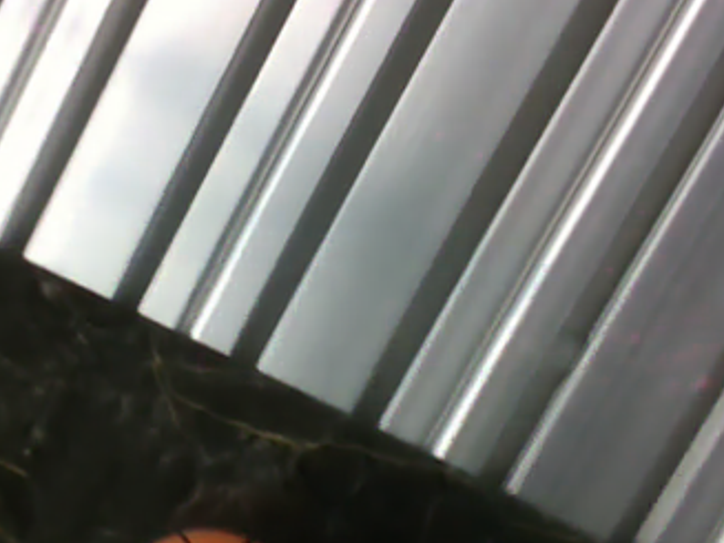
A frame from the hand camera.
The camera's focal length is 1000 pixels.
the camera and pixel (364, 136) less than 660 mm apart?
yes
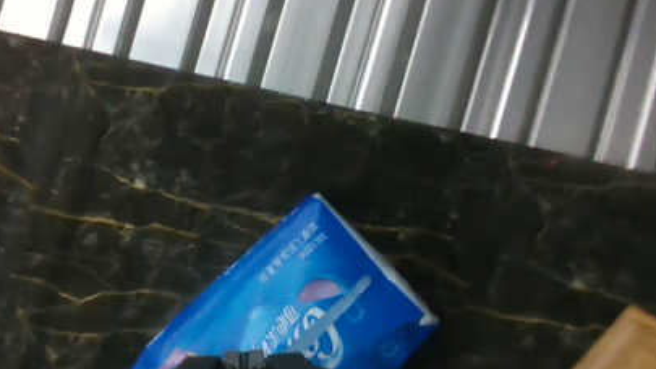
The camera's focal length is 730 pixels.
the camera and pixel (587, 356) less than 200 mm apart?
no
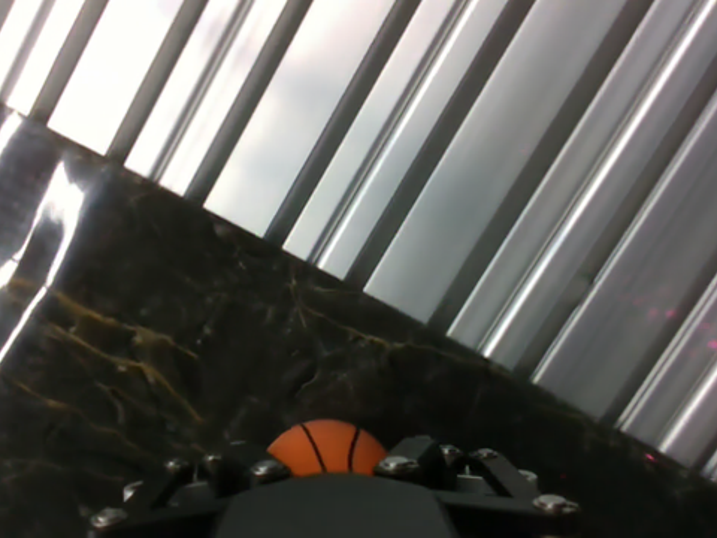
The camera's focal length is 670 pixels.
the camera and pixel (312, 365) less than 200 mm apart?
no
